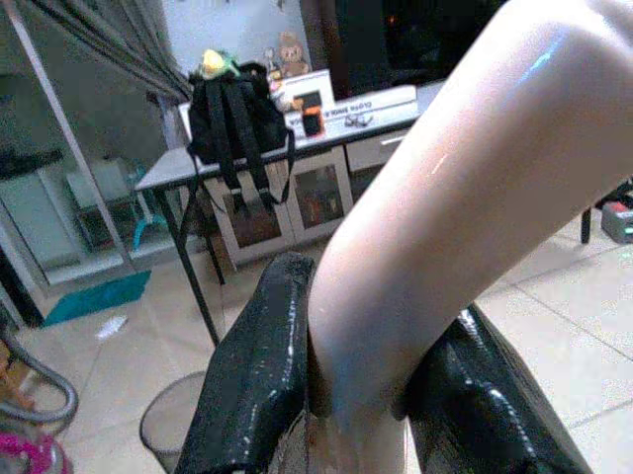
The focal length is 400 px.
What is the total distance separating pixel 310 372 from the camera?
0.223 ft

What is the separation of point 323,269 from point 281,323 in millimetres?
11

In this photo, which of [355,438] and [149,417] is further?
[149,417]

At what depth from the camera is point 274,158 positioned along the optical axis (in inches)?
47.37

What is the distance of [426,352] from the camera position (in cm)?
6.5

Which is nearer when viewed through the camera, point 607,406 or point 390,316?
point 390,316

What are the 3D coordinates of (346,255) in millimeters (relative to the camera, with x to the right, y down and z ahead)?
(4, 3, 61)

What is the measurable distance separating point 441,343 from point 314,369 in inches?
0.84

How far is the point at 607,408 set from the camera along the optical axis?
3.107 ft

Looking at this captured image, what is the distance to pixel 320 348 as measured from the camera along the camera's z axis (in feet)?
0.21

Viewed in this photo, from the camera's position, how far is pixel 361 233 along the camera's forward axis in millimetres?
60

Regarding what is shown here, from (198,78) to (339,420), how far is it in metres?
1.16

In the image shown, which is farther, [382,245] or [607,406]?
[607,406]

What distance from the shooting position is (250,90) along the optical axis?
1.07 metres

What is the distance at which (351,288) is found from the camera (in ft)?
0.20

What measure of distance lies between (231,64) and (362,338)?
1158 mm

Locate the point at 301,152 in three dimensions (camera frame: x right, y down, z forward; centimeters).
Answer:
(-5.1, -24.9, 123.3)

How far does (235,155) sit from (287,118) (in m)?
0.24

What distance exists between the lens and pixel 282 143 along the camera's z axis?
1.21m

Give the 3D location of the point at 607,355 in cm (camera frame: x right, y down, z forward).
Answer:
(77.2, 32.7, 107.0)
